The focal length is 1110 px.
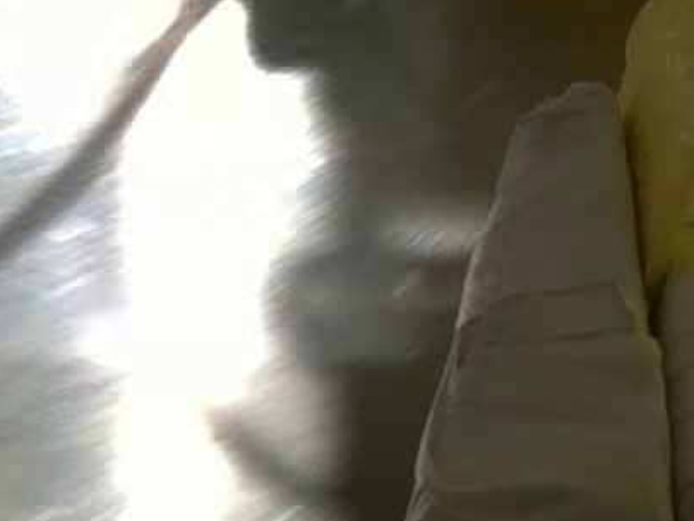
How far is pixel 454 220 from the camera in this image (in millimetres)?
233

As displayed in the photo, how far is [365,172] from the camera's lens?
0.751ft

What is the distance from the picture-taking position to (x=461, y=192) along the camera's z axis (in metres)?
0.231

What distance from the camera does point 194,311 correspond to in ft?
0.790

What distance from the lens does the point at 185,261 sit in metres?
0.236

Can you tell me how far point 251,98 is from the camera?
223 millimetres

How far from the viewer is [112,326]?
242mm

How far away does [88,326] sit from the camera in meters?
0.242

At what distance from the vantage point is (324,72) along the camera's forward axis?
221 mm

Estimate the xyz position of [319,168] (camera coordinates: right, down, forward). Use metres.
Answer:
(-0.005, -0.019, 0.229)
